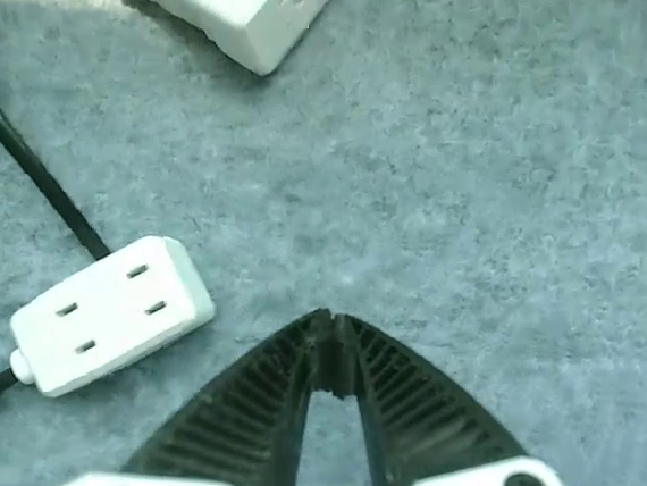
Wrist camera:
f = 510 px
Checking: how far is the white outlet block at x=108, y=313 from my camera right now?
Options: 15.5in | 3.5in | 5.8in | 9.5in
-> 5.8in
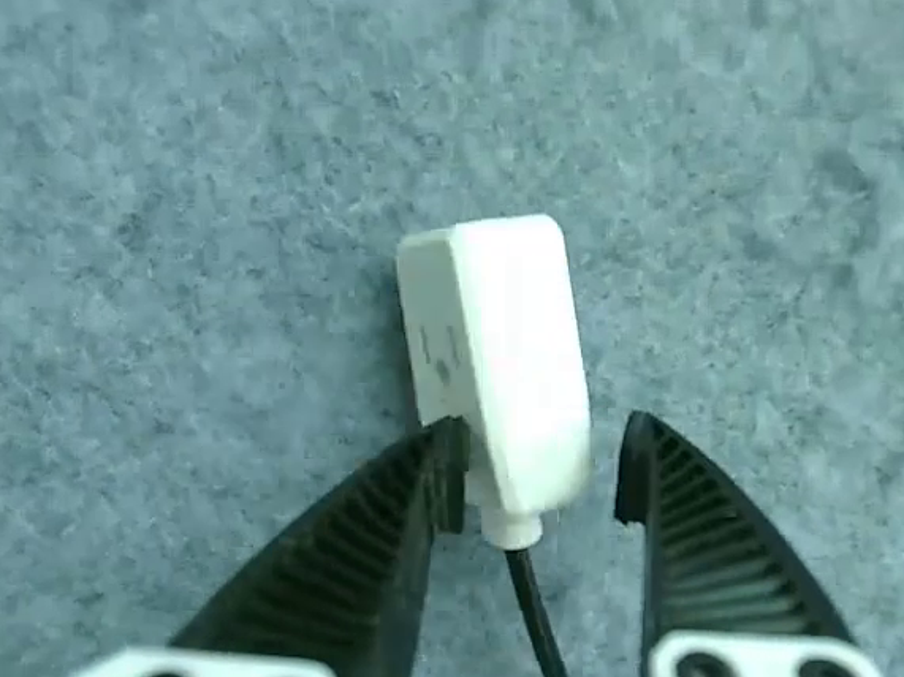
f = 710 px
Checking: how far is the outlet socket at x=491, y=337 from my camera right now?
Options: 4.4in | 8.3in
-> 4.4in
